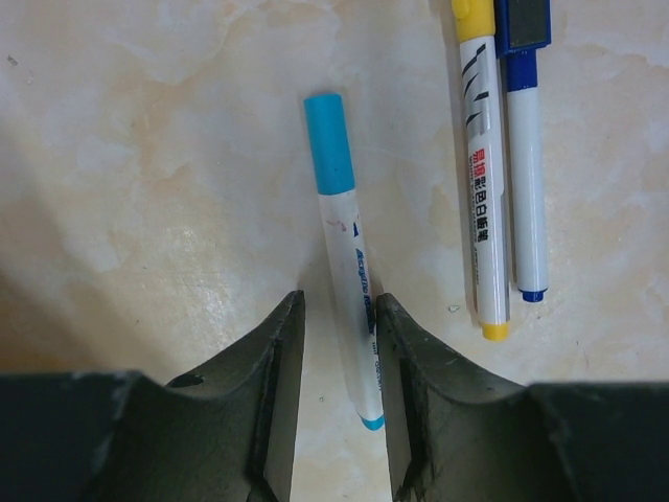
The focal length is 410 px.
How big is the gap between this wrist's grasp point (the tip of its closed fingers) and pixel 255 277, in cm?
3.4

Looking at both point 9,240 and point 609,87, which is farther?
point 9,240

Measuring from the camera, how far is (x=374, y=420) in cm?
16.0

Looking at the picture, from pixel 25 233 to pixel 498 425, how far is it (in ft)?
0.57

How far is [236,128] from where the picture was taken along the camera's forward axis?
0.447ft

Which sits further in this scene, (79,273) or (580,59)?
(79,273)

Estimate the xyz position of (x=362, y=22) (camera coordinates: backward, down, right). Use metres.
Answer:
(-0.126, -0.071, 0.007)

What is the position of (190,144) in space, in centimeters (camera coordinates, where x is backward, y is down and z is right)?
(-13.8, -3.6, -5.1)

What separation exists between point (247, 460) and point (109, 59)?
0.13 metres

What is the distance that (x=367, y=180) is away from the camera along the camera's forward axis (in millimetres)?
140

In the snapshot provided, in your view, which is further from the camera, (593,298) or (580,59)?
(593,298)

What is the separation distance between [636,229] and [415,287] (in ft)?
0.26

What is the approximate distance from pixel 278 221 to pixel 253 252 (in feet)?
0.05

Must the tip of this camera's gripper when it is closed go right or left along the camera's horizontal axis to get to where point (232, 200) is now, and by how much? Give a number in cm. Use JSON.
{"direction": "left", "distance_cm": 3.9}

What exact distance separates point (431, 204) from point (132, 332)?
0.12 metres

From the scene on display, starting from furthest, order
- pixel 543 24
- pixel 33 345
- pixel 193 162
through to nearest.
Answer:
pixel 33 345
pixel 193 162
pixel 543 24

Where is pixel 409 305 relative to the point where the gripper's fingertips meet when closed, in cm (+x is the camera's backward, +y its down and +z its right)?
(-0.3, 0.1, 2.5)

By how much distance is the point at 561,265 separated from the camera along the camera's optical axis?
14.7 centimetres

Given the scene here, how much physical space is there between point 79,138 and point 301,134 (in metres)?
0.08

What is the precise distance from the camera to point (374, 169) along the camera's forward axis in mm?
139

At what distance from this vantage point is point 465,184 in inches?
5.49

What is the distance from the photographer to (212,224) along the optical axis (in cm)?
14.6

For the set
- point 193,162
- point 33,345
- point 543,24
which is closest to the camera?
point 543,24

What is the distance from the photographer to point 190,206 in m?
0.14

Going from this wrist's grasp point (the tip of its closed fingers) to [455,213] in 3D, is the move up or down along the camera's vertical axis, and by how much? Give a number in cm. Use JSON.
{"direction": "up", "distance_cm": 3.2}

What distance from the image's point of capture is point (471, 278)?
149mm

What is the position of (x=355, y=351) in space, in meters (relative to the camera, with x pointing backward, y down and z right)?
(-0.148, 0.036, 0.006)
